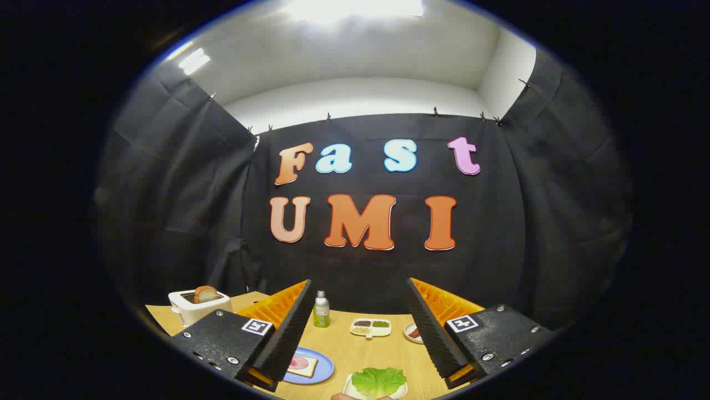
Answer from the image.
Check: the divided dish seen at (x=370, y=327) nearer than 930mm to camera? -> yes
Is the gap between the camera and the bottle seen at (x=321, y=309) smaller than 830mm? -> yes
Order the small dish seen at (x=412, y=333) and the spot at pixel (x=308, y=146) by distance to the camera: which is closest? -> The small dish seen at (x=412, y=333), I think.
